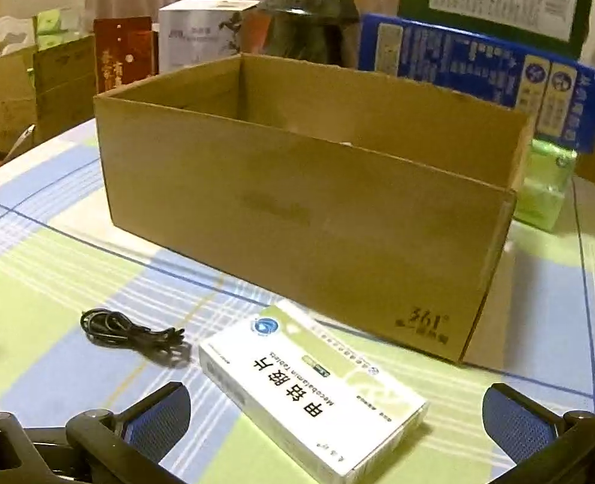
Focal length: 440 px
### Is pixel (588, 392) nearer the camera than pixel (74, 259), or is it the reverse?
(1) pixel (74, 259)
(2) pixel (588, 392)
2

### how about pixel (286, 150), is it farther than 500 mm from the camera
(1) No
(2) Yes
1

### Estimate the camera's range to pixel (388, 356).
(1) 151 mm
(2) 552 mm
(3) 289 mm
3

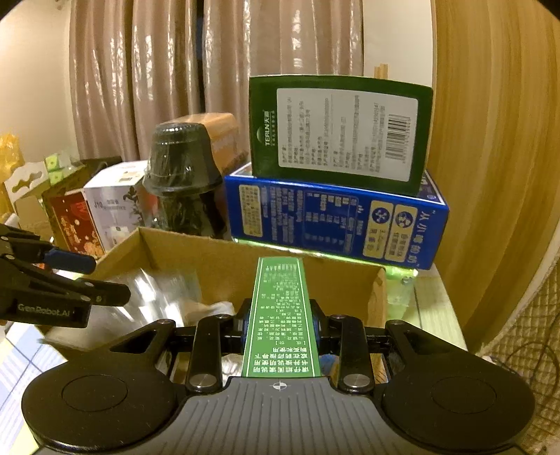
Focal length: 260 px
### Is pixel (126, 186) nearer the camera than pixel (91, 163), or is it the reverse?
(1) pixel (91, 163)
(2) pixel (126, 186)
2

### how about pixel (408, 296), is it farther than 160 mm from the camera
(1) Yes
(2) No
1

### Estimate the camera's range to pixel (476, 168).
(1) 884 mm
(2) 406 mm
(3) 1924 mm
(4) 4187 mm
2

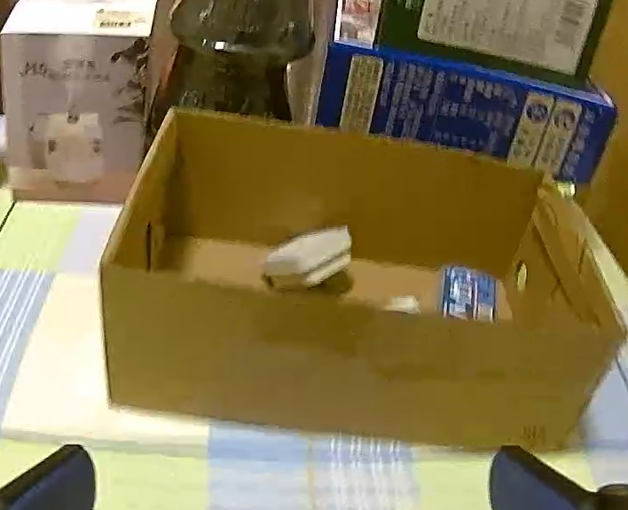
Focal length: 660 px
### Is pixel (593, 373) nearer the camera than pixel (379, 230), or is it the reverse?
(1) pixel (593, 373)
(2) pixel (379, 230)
1

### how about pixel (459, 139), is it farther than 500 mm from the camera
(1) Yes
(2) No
1

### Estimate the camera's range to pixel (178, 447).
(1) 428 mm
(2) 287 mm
1

